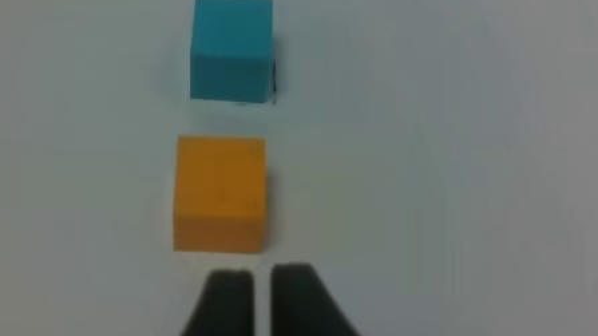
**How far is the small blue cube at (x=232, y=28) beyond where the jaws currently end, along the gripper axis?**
29.5 centimeters or so.

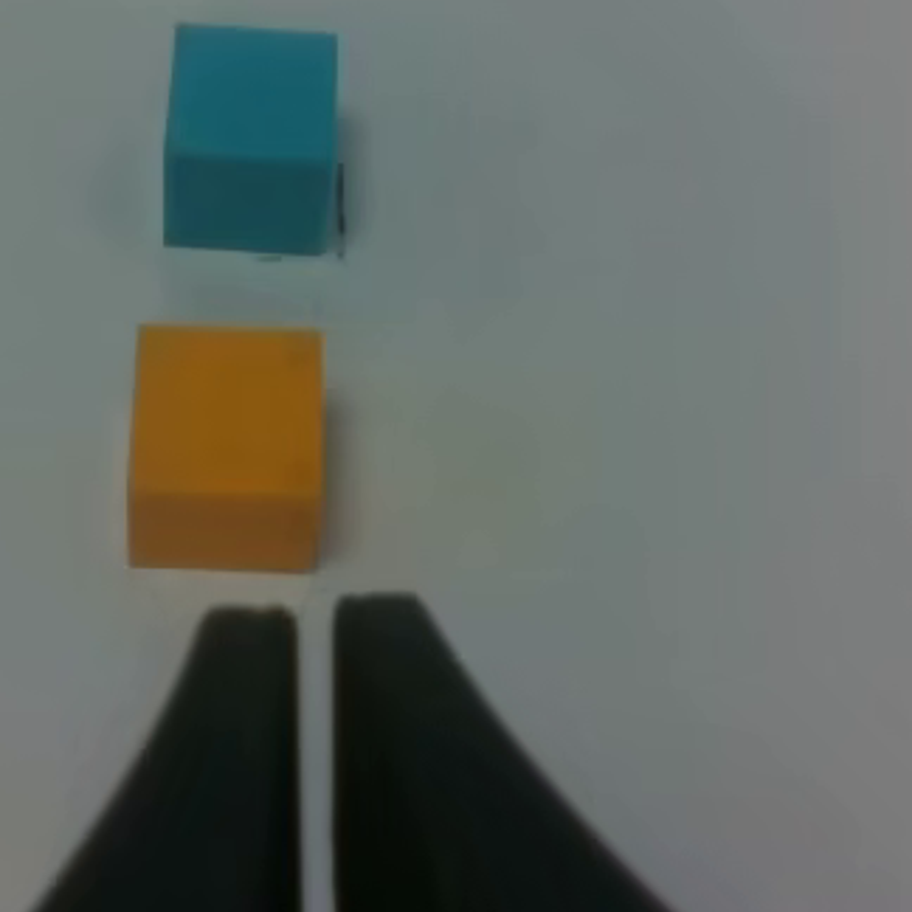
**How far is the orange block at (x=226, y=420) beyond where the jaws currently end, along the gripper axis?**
22.0 centimeters or so.

